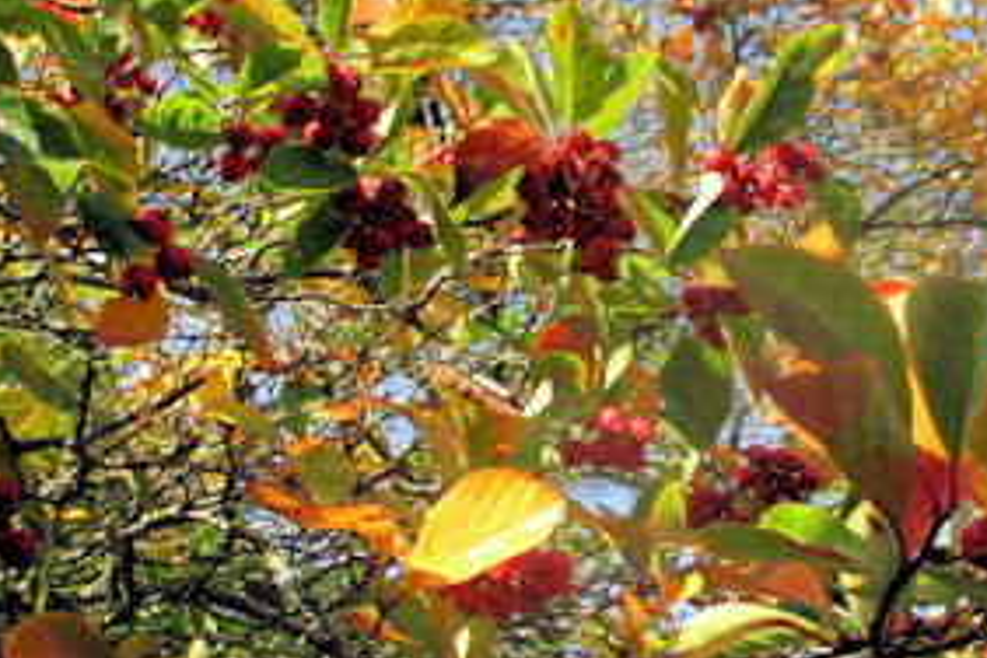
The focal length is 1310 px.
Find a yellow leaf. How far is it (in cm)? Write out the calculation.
Position in the image: (484, 526)
Edges: (404, 568), (551, 488)
Span in the image = √((551 - 404)² + (568 - 488)²) = 167 px
Physical span ≈ 5.8 cm
Distance = focal length × physical span / span in the image = 1310 × 5.8 / 167 = 45.5 cm
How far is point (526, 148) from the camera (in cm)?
63.2
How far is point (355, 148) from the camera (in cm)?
60.2
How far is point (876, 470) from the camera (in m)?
0.36
